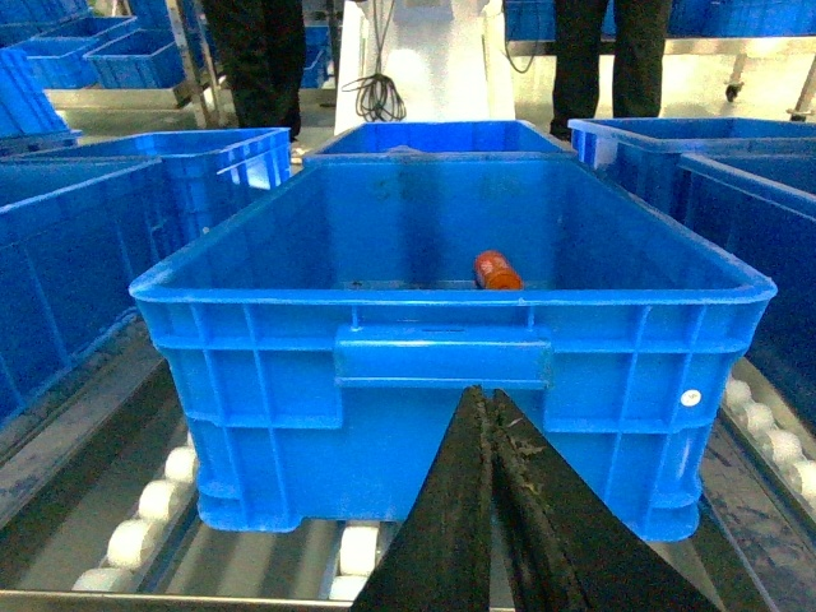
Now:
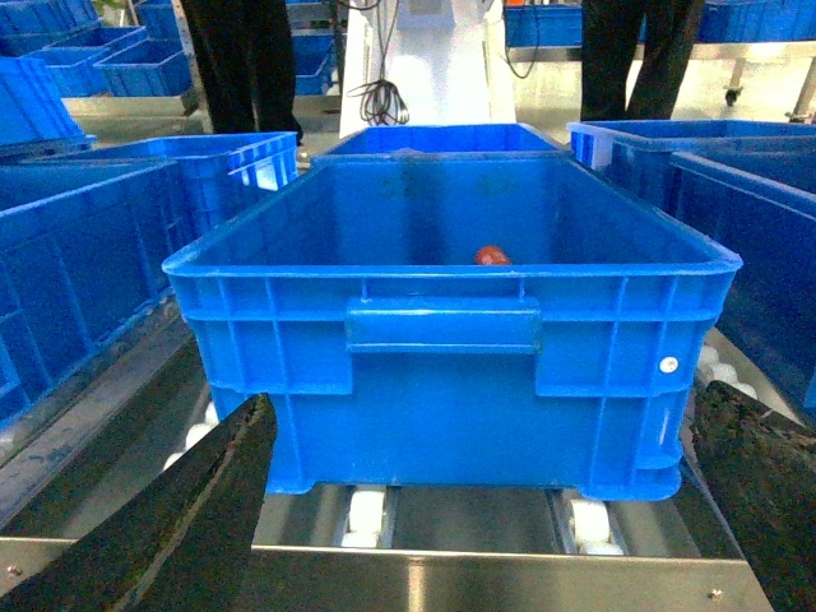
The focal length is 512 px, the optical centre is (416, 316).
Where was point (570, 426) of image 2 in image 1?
[581, 463]
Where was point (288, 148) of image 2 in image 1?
[281, 145]
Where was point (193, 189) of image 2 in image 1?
[179, 189]
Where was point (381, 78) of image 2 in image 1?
[378, 72]
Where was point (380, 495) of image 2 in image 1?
[373, 531]
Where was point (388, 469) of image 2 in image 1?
[381, 505]
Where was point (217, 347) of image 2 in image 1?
[192, 377]
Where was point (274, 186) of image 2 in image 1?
[267, 185]
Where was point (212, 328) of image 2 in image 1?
[186, 356]
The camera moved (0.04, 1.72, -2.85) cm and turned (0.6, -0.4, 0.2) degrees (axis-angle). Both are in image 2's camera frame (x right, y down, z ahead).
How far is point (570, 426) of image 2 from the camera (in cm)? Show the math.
Match in image 1: (581, 463)
Lens distortion: small
Without the rotation = (581, 463) rotated by (-0.6, 0.4, -0.2) degrees = (586, 469)
Disparity in y = 469 − 426 = 43 px
Pixels from centre = 469 − 316 = 153 px
Depth = (focal length × move down − pixels from centre × move ahead) / disparity = (512 × 1.72 − 153 × (-2.85)) / 43 = (880.64 − (-436.05)) / 43 = 1316.69 / 43 = 30.6 cm
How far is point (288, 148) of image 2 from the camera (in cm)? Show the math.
Match in image 1: (281, 145)
Lens distortion: small
Without the rotation = (281, 145) rotated by (-0.6, 0.4, -0.2) degrees = (285, 152)
Disparity in y = 152 − 148 = 4 px, too small to triangulate
Depth by eye ≈ 103.4 cm
